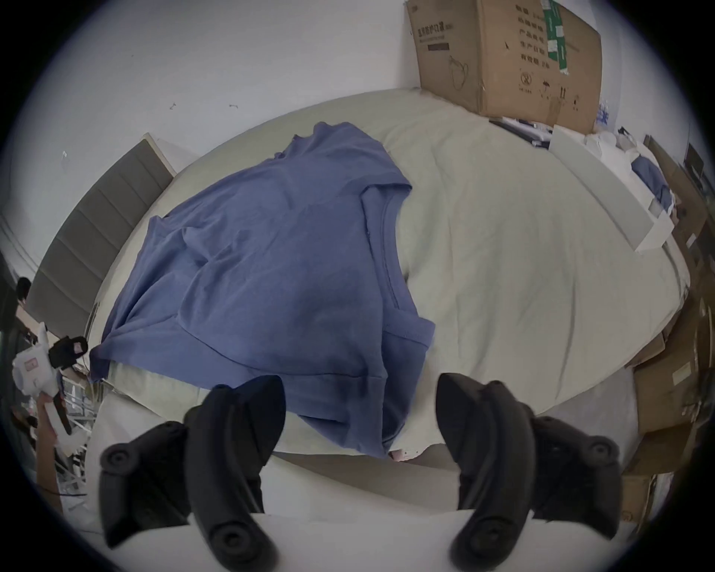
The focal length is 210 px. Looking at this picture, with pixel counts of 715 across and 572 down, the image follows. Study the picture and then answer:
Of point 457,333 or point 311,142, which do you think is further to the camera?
point 311,142

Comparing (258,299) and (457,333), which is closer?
(457,333)

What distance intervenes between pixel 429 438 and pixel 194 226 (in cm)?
45.1

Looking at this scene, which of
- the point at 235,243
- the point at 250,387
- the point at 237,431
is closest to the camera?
the point at 237,431

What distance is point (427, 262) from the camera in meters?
0.18

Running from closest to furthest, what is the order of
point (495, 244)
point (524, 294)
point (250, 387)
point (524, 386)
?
point (250, 387) → point (524, 386) → point (524, 294) → point (495, 244)

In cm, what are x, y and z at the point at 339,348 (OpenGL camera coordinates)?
(-1.5, -5.3, -17.9)

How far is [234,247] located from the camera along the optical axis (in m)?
0.23

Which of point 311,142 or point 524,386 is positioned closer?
point 524,386

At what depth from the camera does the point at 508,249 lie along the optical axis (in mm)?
170

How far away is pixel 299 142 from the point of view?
397 mm

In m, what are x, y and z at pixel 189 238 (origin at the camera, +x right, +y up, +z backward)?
(-0.273, 0.078, -0.269)

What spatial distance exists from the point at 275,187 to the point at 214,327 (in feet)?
0.79

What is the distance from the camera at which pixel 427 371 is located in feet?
0.45

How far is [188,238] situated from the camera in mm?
270

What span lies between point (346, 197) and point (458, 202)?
0.13m

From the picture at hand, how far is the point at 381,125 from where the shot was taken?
1.249 ft

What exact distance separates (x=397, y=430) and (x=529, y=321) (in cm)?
13.2

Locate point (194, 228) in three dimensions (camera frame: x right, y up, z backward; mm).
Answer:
(-283, 101, -290)

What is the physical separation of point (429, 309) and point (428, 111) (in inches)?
22.03

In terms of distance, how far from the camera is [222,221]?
28.1cm

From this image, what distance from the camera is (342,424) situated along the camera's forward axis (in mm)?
128

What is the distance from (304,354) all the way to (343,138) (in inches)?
15.31
